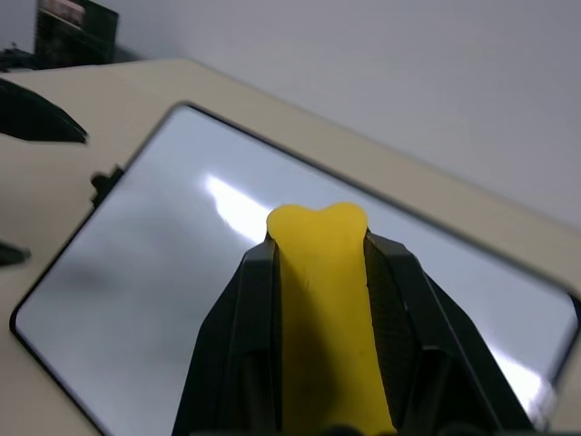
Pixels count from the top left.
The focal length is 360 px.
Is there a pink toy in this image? no
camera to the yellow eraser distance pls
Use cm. around 9.0 centimeters
